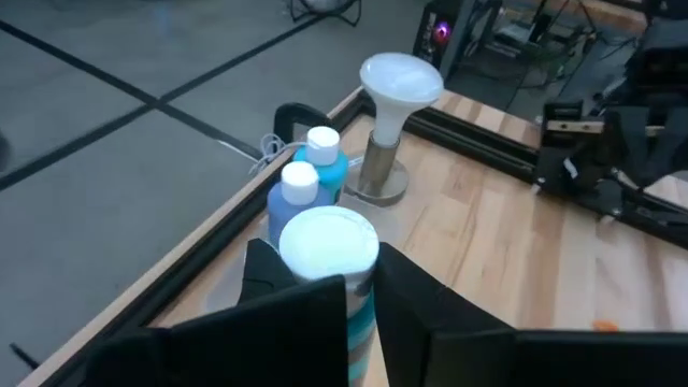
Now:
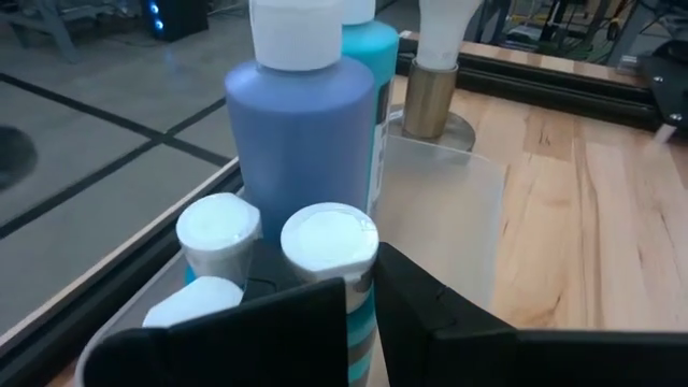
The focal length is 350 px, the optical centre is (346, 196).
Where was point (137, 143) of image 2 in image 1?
[131, 106]
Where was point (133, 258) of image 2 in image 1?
[195, 252]
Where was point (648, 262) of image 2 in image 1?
[486, 276]
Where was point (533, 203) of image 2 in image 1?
[434, 233]
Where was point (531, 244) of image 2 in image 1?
[424, 260]
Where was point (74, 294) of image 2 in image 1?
[166, 271]
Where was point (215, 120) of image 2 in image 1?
[208, 90]
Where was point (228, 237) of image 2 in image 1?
hidden
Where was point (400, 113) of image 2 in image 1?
[362, 159]
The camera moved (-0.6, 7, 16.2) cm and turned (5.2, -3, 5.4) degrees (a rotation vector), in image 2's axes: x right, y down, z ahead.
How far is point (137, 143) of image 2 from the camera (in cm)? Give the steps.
Match in image 1: (131, 106)
Lens distortion: small
With the camera's turn undone = (131, 106) rotated by (-5.2, 3, -5.4) degrees = (153, 160)
Parallax in y = 160 - 143 = 17 px
Pixels from centre = 160 - 196 = -36 px
Depth = (focal length · move down - pixels from centre · move ahead) / parallax = (350 · 7 - (-36) · 16.2) / 17 = (2450 - (-583.2)) / 17 = 3033.2 / 17 = 178.4 cm
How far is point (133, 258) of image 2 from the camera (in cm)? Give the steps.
Match in image 1: (195, 252)
Lens distortion: small
With the camera's turn undone = (195, 252) rotated by (-5.2, 3, -5.4) degrees = (221, 297)
Parallax in x = 221 - 133 = 88 px
Pixels from centre = 221 - 346 = -125 px
Depth = (focal length · move right - pixels from centre · move ahead) / parallax = (350 · (-0.6) - (-125) · 16.2) / 88 = (-210 - (-2025)) / 88 = 1815 / 88 = 20.6 cm
